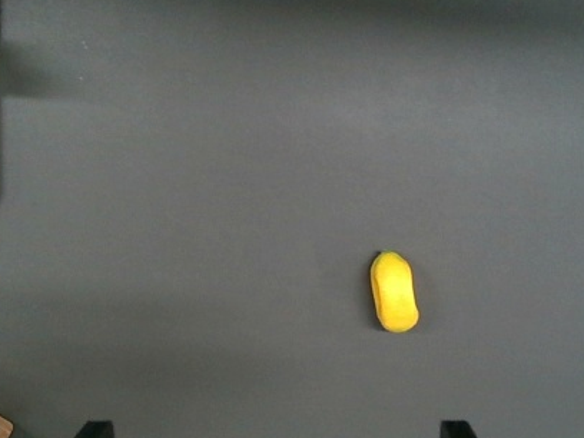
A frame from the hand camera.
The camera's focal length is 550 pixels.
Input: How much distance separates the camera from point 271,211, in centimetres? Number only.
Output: 60.4
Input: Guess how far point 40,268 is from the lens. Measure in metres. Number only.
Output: 0.610
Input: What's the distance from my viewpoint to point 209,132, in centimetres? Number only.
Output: 59.5
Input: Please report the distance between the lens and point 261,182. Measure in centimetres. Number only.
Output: 60.1
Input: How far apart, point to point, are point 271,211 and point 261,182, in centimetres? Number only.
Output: 3.3
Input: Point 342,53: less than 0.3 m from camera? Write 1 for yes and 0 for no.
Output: 0
